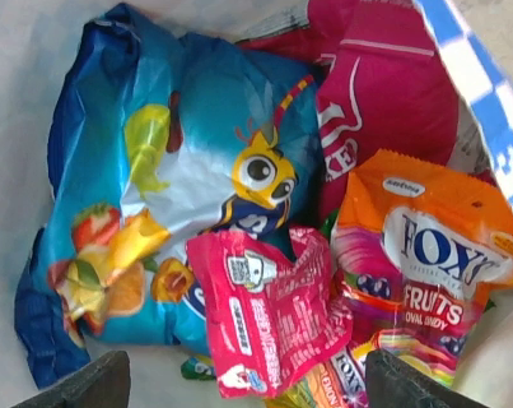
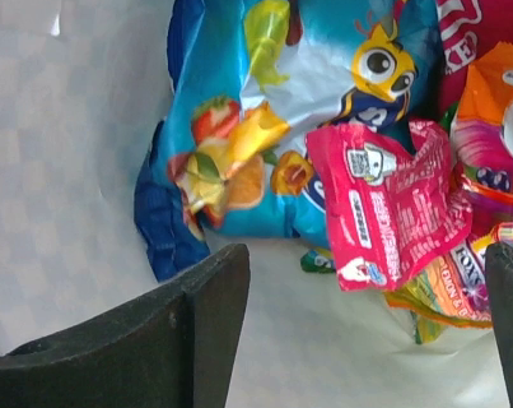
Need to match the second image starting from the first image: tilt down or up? Down
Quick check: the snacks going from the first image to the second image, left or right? Right
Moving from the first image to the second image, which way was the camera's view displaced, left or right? Left
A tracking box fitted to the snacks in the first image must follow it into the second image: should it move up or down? Up
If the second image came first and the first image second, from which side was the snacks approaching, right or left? Right
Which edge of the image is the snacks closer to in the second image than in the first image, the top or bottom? Top
